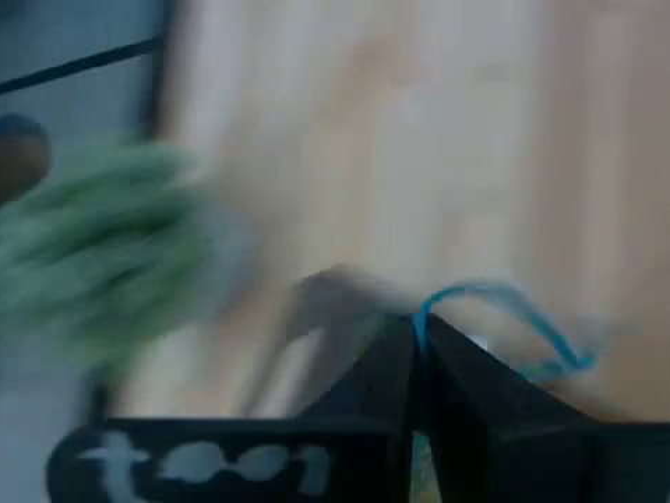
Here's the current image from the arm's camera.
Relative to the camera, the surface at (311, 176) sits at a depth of 312mm.
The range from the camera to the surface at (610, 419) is 194mm.
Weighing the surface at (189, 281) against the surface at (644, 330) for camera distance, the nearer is the surface at (644, 330).
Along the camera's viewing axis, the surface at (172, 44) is 422mm out.
